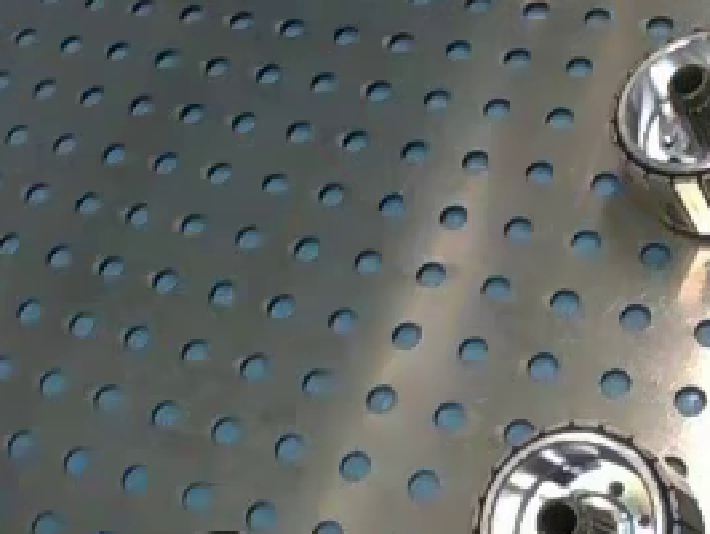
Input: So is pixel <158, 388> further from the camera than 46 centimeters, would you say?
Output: no
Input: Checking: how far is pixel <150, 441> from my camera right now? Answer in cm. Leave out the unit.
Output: 24.5
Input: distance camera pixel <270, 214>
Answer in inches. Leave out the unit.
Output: 10.7
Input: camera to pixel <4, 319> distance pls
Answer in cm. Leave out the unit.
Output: 28.1
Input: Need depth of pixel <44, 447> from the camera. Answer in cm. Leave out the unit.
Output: 25.6
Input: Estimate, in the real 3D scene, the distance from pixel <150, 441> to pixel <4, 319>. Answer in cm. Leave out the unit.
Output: 6.1
